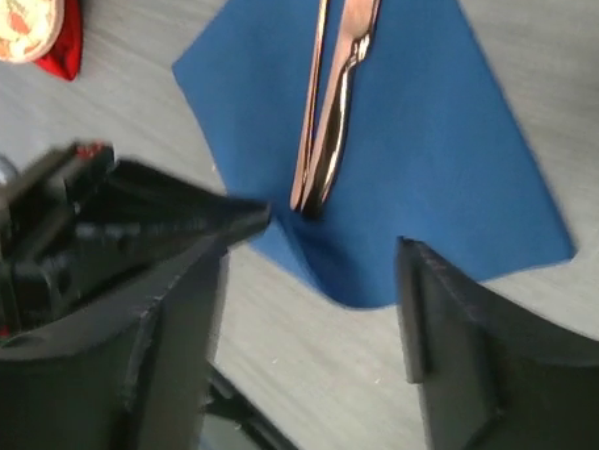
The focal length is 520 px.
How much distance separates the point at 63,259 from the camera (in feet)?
0.616

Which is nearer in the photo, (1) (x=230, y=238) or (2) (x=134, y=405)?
(2) (x=134, y=405)

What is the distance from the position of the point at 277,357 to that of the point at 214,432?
0.146m

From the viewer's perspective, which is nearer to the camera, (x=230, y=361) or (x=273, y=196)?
(x=273, y=196)

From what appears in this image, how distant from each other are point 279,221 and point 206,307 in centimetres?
18.4

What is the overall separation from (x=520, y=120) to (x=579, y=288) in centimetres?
7.3

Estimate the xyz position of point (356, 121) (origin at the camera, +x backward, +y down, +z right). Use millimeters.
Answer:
(-259, -53, 29)

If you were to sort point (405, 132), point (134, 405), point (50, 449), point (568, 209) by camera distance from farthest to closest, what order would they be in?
point (405, 132)
point (568, 209)
point (134, 405)
point (50, 449)

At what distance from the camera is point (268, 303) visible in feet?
1.183

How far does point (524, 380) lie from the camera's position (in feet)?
0.208

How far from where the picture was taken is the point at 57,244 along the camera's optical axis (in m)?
0.196

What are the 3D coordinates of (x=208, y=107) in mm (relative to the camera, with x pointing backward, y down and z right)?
(-346, -80, -62)

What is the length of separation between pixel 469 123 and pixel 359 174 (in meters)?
0.069

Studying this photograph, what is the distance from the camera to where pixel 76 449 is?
6.9cm

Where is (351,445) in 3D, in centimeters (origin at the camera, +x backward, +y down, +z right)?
(-34.2, 14.2, 3.4)

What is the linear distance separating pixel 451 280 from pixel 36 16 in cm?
42.0

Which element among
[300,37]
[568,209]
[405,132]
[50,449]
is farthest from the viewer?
[300,37]

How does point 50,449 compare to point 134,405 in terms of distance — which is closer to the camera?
point 50,449

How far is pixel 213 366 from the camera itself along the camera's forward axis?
441mm

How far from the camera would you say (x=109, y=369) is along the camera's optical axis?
0.245ft

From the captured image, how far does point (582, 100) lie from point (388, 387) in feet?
0.625

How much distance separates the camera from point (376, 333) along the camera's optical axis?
0.970 ft

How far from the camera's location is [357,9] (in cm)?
23.5
